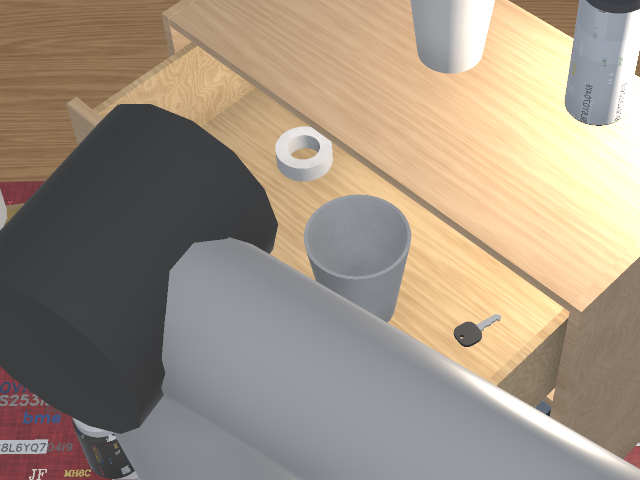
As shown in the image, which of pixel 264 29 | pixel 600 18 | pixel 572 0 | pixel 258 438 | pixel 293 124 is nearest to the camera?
pixel 258 438

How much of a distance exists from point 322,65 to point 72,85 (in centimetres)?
192.6

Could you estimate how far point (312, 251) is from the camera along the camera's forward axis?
1071 millimetres

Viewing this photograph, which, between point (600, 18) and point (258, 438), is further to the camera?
point (600, 18)

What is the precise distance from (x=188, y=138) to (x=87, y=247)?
72mm

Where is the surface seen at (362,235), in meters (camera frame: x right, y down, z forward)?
(0.038, -0.004, 1.108)

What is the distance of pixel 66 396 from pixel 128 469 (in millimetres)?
800

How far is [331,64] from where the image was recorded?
112.2 cm

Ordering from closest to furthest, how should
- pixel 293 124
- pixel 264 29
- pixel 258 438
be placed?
pixel 258 438 → pixel 264 29 → pixel 293 124

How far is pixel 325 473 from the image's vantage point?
21.03 inches

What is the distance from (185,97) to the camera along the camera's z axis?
4.034 ft

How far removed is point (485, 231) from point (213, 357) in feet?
1.64

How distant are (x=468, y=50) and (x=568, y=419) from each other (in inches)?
13.08

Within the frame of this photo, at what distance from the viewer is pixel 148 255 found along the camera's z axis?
53.6 cm

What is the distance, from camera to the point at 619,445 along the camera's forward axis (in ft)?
4.27

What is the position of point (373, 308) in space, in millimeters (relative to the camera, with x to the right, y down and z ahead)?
(46, 58, 1072)

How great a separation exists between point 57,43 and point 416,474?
2.67 meters

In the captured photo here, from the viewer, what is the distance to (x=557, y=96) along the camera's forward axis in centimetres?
108.4

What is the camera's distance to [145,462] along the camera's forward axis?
640 millimetres

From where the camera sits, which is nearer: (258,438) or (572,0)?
(258,438)

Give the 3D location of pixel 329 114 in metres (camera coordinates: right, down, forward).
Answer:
(0.008, -0.108, 1.084)

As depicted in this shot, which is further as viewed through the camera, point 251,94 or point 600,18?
point 251,94

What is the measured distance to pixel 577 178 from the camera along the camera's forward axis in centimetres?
102.7
